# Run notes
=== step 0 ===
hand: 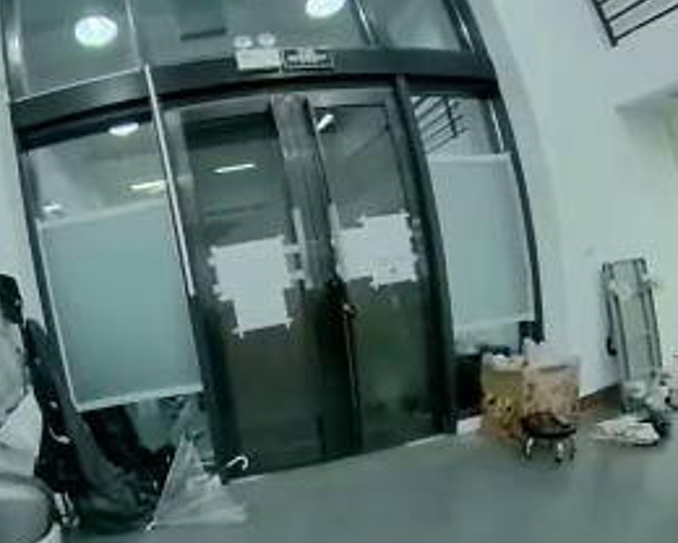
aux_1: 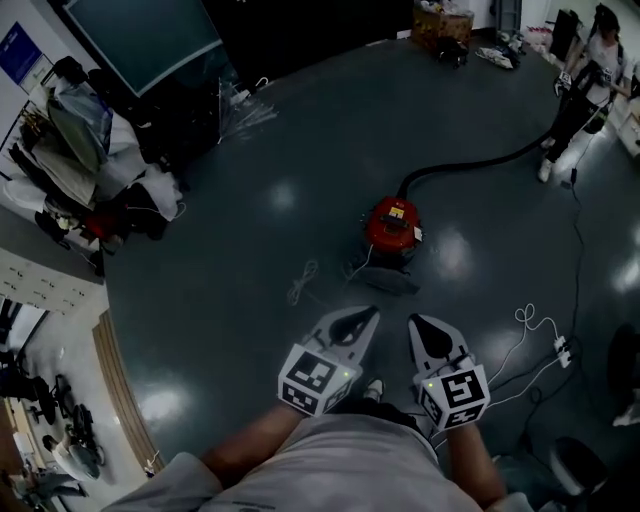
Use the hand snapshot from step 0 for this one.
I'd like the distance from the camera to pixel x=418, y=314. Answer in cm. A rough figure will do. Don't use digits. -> Two hundred ninety centimetres
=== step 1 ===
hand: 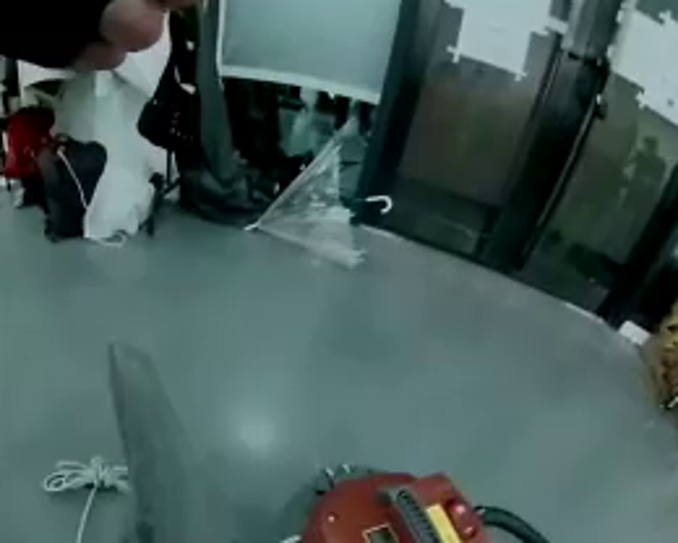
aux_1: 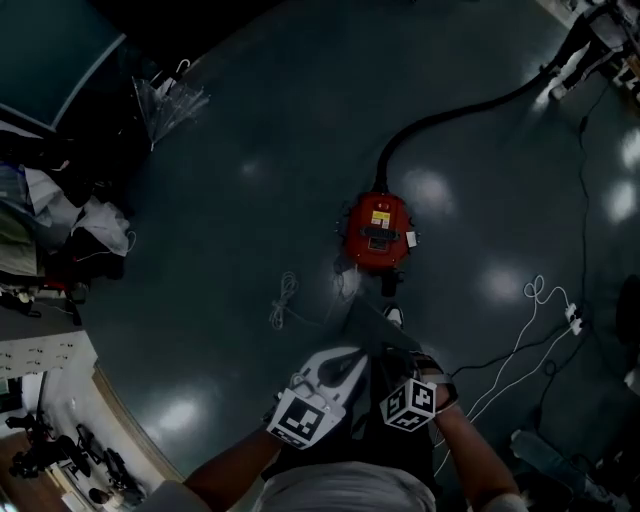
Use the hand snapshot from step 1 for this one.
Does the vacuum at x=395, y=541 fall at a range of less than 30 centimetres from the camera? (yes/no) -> No
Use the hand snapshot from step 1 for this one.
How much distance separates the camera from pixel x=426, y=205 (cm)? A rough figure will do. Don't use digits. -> Two hundred thirty-three centimetres
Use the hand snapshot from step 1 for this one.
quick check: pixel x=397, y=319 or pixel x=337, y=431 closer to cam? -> Pixel x=337, y=431
